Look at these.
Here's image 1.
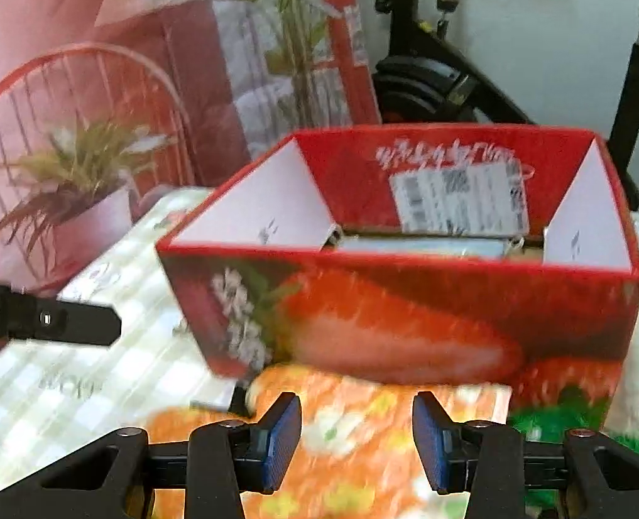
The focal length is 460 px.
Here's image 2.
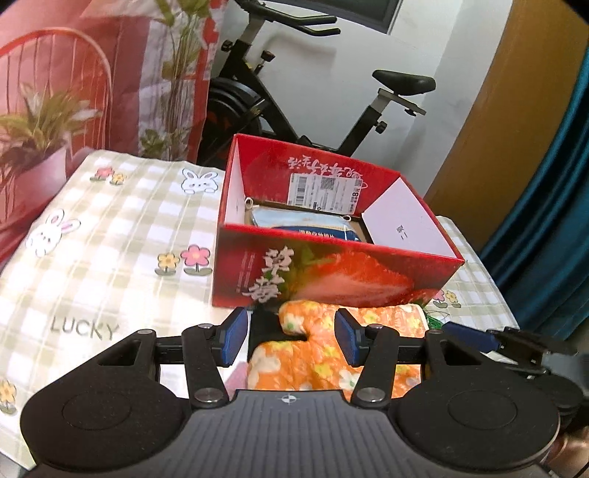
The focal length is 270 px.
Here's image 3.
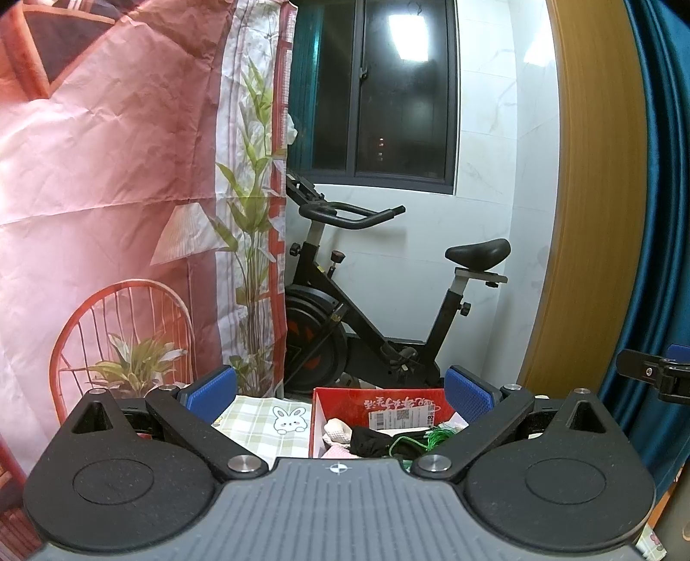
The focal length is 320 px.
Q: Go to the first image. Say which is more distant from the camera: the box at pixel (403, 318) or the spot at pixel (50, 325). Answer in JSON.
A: {"estimate": "box at pixel (403, 318)"}
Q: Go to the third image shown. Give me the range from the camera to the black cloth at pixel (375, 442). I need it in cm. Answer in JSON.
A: {"estimate_cm": 46.3}
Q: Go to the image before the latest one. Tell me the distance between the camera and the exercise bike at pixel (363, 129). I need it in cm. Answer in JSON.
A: {"estimate_cm": 99.8}
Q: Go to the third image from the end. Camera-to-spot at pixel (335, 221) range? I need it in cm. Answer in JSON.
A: {"estimate_cm": 52.0}
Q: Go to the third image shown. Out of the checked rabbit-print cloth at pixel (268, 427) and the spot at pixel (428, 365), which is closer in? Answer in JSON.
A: {"estimate": "checked rabbit-print cloth at pixel (268, 427)"}
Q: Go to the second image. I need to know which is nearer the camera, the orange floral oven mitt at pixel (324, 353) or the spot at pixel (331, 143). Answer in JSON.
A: {"estimate": "orange floral oven mitt at pixel (324, 353)"}
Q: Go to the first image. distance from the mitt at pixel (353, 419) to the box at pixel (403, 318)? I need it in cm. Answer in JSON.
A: {"estimate_cm": 6.3}
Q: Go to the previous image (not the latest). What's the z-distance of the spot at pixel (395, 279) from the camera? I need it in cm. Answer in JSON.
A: {"estimate_cm": 31.5}
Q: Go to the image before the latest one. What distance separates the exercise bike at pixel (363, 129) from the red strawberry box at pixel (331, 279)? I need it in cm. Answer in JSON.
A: {"estimate_cm": 89.8}
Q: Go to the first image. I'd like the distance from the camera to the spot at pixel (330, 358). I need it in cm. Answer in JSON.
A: {"estimate_cm": 30.5}
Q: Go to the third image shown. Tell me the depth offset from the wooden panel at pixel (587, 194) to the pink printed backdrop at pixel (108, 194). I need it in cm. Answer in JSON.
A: {"estimate_cm": -21.5}
